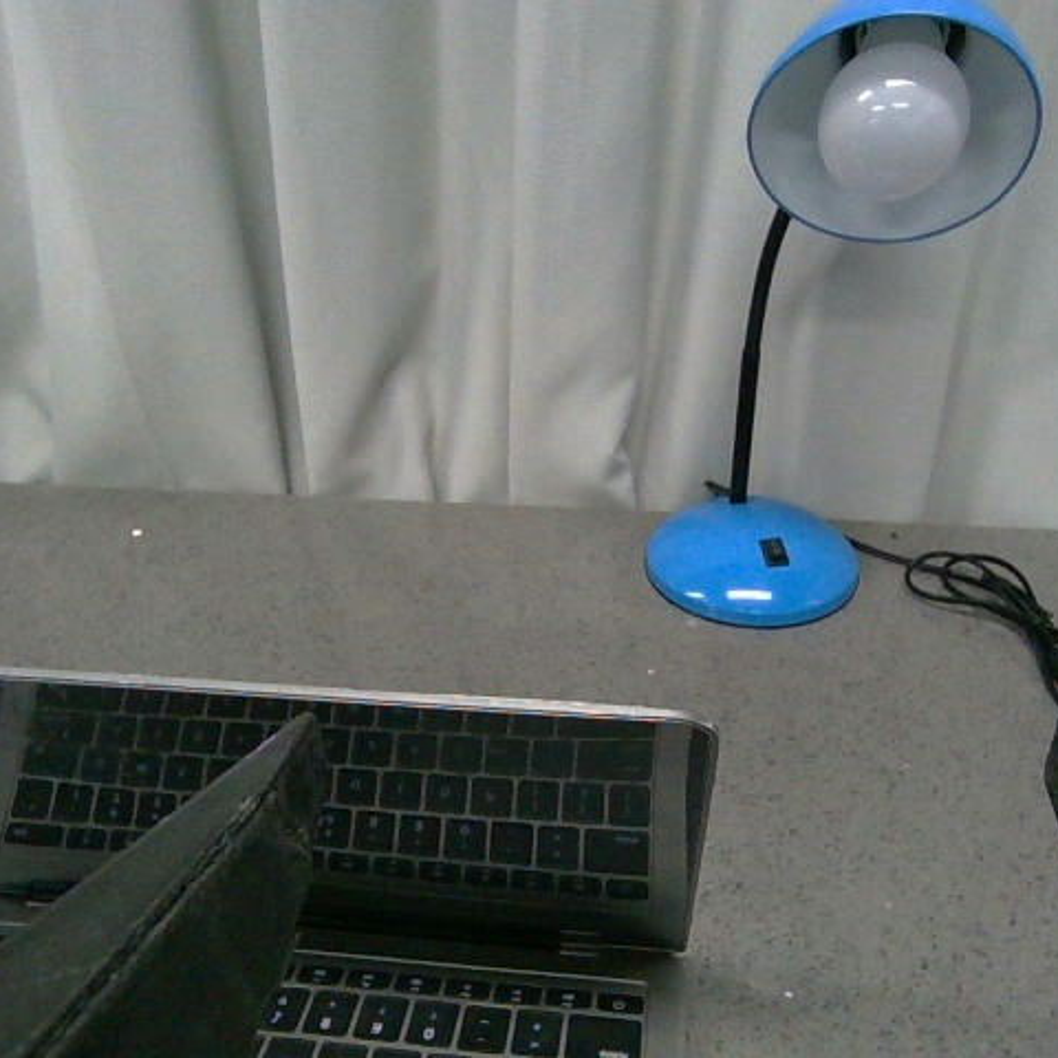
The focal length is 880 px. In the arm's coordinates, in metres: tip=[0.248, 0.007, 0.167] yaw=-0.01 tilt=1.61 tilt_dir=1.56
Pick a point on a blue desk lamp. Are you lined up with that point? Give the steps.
Blue desk lamp: pixel (895, 120)
Where the gripper would land, going straight down: below the picture
Offset right in the picture ~ 0.112 m
Offset up in the picture ~ 0.310 m
Picture right, in the arm's axes = (cos(yaw), sin(yaw)) = (cos(-0.01), sin(-0.01)) = (1.000, -0.010)
Picture up, in the arm's axes = (-sin(yaw), cos(yaw)) = (0.010, 1.000)
Move = offset right * picture right + offset up * picture up = 0.112 * (1.000, -0.010) + 0.310 * (0.010, 1.000) = (0.115, 0.309) m
Target = tip + move = (0.248, 0.007) + (0.115, 0.309) = (0.363, 0.316) m
Length of the move = sqrt(0.115**2 + 0.309**2) = 0.330 m
Lined up (within 0.02 m)? 0.330 >= 0.02, so no
